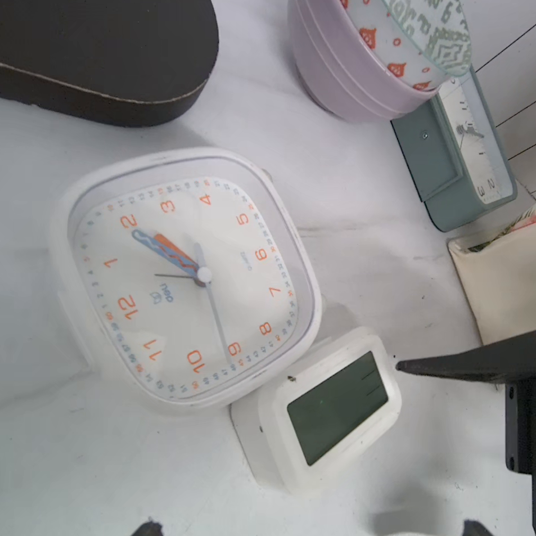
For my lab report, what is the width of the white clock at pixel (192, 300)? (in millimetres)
About 92 mm, judging by the image.
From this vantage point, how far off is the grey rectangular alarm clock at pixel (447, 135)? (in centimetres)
Roughly 29.8 cm from the viewpoint.
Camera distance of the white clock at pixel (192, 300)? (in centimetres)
Somewhere near 14.5 cm.
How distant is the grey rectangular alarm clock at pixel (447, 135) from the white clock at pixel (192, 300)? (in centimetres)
Roughly 25.4 cm.
